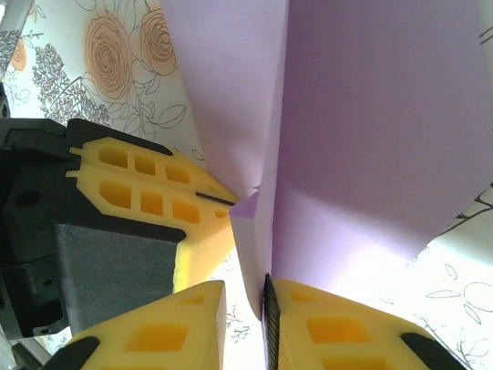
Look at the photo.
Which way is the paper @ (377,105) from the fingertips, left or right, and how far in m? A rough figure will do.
right by 0.04

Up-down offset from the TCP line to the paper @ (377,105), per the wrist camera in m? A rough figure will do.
up by 0.04

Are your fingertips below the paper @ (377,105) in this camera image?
yes

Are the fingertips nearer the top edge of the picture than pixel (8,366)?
yes

